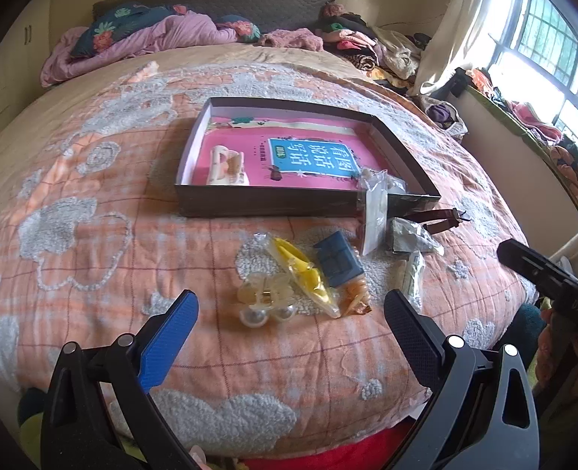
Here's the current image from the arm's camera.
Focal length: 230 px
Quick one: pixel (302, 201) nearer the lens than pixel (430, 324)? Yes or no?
No

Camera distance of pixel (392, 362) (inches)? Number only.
6.4

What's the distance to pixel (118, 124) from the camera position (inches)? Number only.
11.5

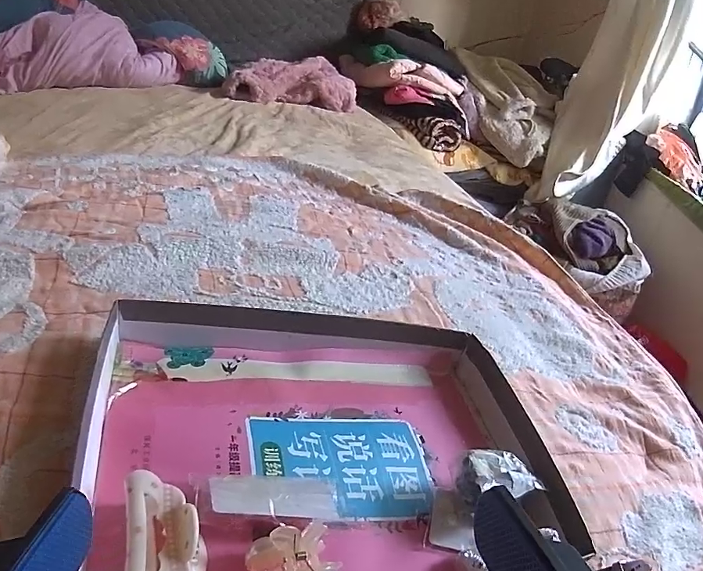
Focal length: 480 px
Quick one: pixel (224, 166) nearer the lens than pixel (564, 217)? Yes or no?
Yes

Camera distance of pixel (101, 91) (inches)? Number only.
45.4

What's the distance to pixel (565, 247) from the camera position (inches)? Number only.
59.9

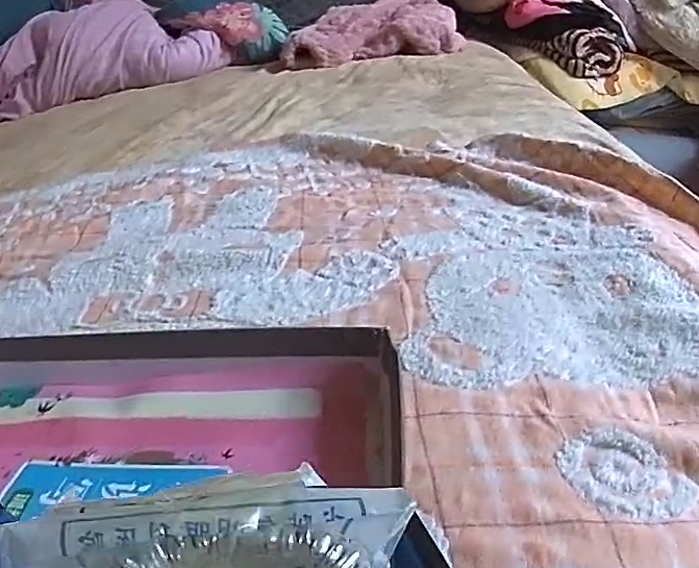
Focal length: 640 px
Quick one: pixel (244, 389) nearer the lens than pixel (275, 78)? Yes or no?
Yes

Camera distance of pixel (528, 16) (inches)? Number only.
58.1

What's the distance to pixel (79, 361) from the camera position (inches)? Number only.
14.6

